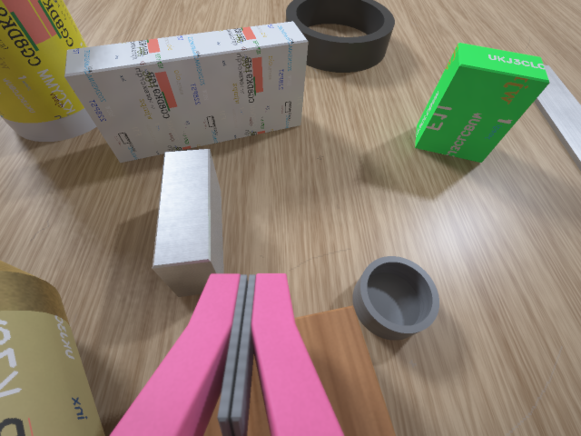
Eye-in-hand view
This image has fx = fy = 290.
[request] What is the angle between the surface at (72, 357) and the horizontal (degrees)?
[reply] 85°.
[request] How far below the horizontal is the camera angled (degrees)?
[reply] 57°.
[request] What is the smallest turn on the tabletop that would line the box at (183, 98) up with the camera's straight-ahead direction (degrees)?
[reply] 67°.
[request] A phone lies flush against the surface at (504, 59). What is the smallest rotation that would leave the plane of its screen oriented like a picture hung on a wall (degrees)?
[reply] 90°.
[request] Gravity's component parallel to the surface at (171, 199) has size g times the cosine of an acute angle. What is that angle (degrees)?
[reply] 90°.
